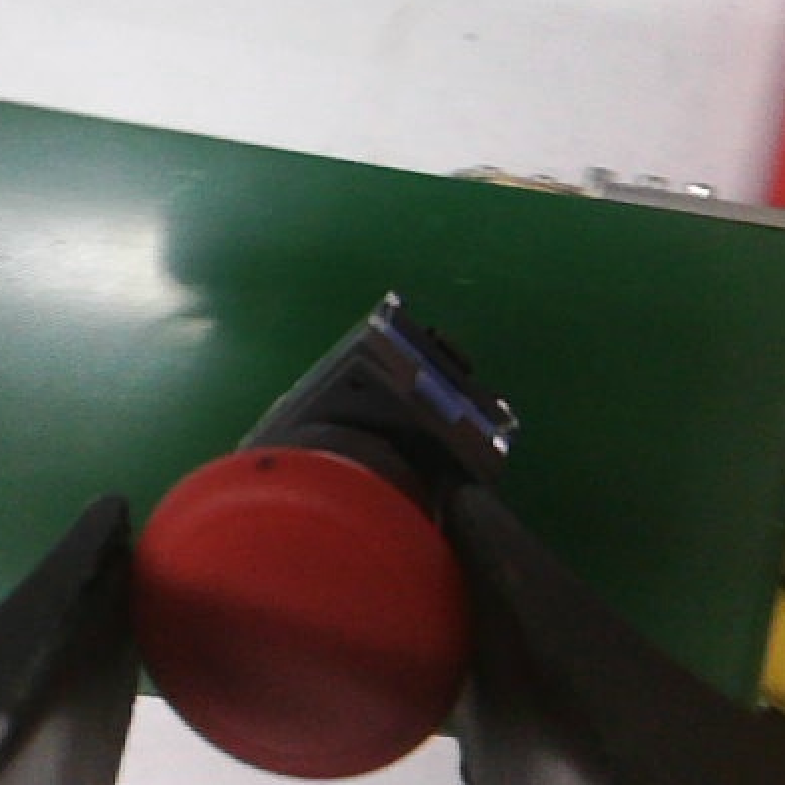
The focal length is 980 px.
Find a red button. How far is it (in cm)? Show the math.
Location: (303, 613)
Endpoints: (136, 613), (466, 613)
Apparent size = 466 - 136 = 330 px
Real size ≈ 3.3 cm
Depth = focal length × real size / apparent size = 980 × 3.3 / 330 = 9.8 cm
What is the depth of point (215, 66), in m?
0.324
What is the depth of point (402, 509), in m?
0.098
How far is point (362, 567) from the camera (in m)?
0.094
